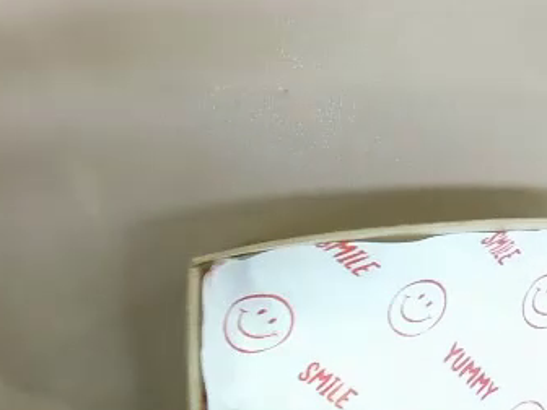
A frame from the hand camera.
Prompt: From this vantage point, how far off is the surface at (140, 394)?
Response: Around 15.0 centimeters

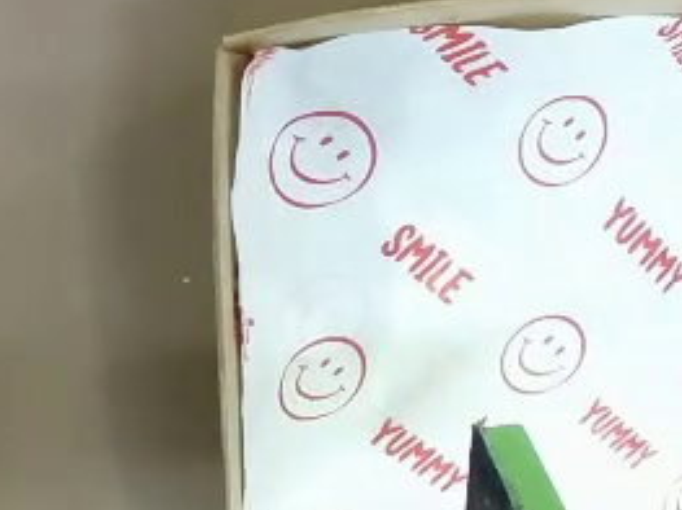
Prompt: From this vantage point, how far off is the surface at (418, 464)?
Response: Around 18.9 centimeters

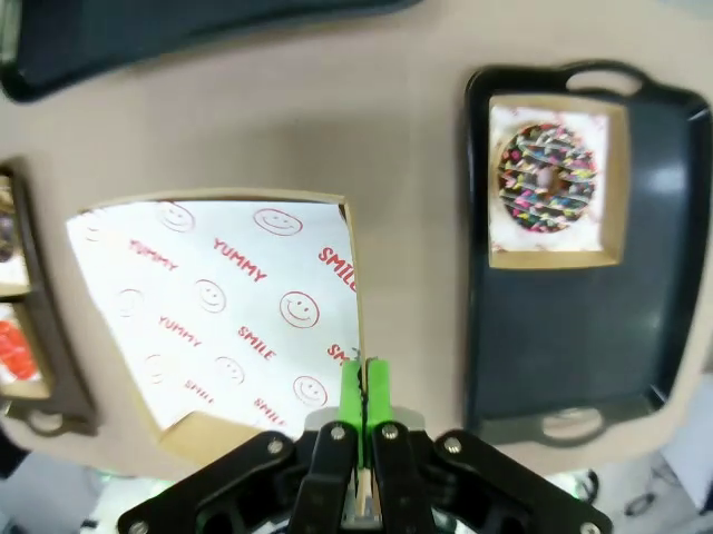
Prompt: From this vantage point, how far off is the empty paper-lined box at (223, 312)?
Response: Around 15.5 centimeters

